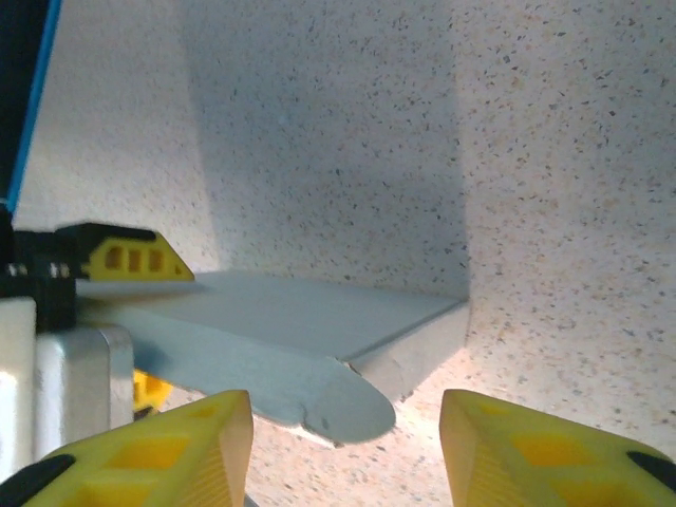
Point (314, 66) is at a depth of 30.9 cm.
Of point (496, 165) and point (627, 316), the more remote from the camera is point (496, 165).
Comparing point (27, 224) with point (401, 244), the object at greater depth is point (27, 224).
